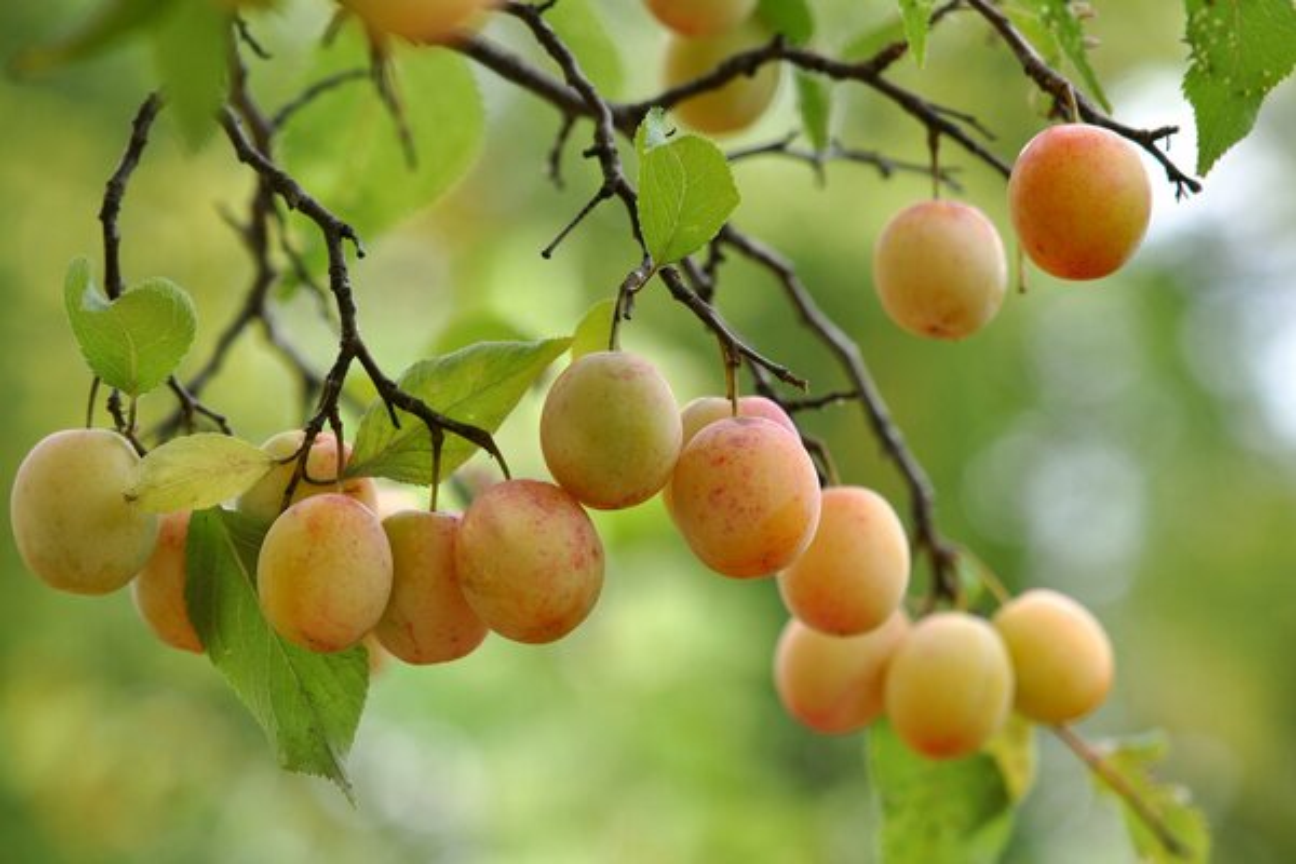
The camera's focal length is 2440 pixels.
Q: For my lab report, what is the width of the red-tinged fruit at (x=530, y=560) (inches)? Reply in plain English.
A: My estimate is 1.2 inches.
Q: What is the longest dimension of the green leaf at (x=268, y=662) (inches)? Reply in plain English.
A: Best guess, 2.5 inches.
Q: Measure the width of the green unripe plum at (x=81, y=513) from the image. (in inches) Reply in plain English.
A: Just about 1.2 inches.
